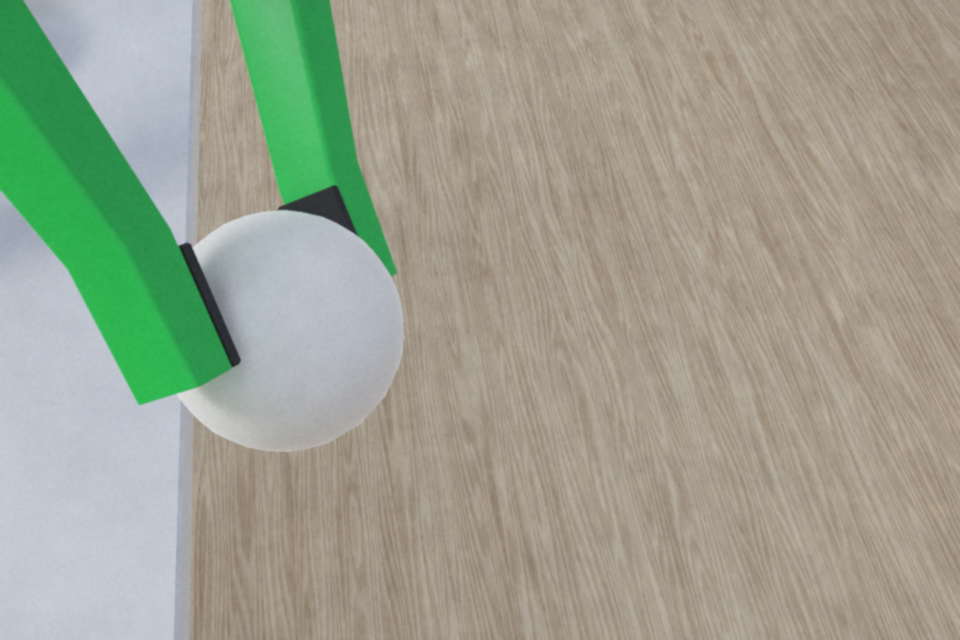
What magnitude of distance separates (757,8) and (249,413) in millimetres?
2452

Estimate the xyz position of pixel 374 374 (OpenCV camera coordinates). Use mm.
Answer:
(-18, 9, 189)

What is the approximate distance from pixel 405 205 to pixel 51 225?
185.1 cm

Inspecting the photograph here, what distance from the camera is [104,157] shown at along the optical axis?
163 mm

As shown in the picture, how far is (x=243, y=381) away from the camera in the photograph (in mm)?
180

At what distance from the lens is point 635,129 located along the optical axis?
2.162 meters

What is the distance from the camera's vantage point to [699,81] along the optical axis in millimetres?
2268

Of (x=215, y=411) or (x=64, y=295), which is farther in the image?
(x=64, y=295)

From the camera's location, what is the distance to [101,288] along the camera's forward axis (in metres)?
0.168

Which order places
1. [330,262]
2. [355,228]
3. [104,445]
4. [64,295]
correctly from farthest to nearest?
[64,295]
[104,445]
[355,228]
[330,262]

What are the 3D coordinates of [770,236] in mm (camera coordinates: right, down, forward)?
(514, -148, 1980)

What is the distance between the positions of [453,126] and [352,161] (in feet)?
6.437

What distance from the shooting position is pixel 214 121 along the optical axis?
214.0 centimetres

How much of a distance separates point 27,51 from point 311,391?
0.066m

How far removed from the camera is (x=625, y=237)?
196.8 centimetres

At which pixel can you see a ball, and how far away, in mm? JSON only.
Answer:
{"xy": [297, 331], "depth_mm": 179}

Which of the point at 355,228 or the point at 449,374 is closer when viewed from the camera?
the point at 355,228

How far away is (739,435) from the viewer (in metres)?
1.696
